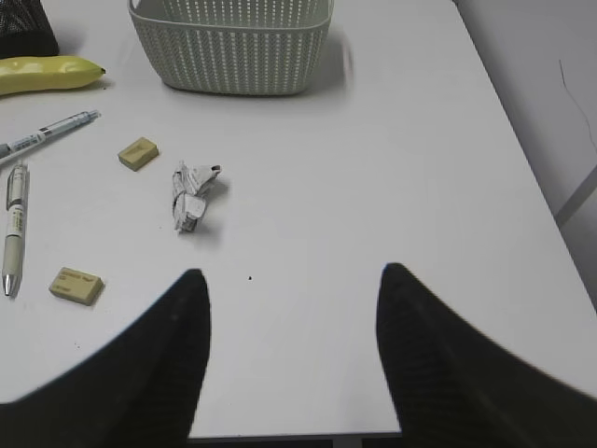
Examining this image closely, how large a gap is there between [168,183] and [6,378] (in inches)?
7.76

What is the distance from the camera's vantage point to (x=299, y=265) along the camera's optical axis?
381 millimetres

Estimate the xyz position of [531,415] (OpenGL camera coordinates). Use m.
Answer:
(0.030, -0.027, -0.060)

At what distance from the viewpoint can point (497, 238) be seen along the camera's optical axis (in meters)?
0.406

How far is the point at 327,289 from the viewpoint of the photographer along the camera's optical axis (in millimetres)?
368

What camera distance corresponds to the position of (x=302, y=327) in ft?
1.143

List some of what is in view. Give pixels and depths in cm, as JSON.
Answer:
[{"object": "paper", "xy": [192, 196], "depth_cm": 38.8}]

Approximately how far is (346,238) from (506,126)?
0.780 ft

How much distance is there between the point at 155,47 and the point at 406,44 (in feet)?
1.020

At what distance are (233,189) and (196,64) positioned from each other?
143 mm

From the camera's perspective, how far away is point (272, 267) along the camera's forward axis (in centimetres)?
37.9

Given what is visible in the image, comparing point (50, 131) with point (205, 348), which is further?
point (50, 131)

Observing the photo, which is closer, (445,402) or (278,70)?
(445,402)

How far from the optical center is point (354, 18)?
0.622 meters

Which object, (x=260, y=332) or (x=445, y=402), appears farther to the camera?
(x=260, y=332)

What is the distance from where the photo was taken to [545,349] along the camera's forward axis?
346 mm

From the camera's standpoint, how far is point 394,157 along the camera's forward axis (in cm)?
46.3

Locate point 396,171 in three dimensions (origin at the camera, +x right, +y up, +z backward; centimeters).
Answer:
(9.5, 3.4, -45.1)
